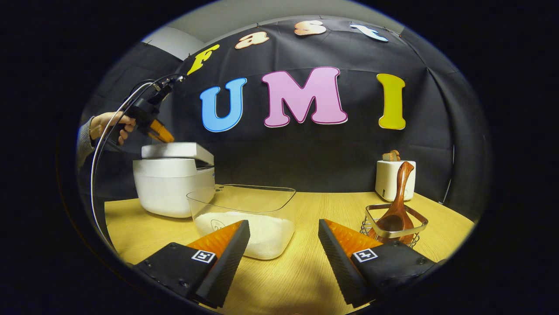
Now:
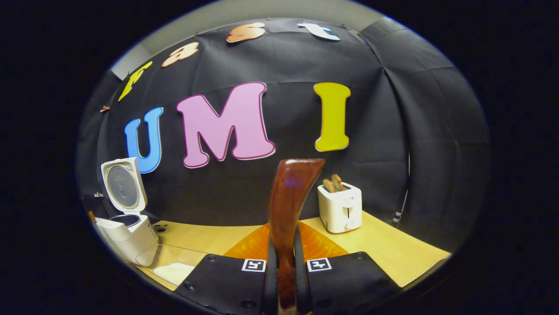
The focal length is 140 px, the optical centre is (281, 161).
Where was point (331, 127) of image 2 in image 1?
[392, 109]
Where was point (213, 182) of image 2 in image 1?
[288, 143]
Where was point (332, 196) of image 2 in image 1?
[392, 163]
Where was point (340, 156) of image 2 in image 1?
[398, 136]
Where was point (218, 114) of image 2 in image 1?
[301, 87]
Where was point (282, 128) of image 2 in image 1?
[353, 104]
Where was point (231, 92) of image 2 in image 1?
[311, 71]
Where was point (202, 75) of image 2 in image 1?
[282, 57]
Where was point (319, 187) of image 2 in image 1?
[379, 161]
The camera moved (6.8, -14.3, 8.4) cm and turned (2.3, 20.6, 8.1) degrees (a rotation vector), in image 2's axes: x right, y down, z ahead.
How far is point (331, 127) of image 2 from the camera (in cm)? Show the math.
Match in image 1: (392, 109)
Lens distortion: too large to triangulate
Depth ~ 48.2 cm
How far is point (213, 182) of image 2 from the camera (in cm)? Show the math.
Match in image 1: (288, 143)
Lens distortion: too large to triangulate
Depth ~ 48.4 cm
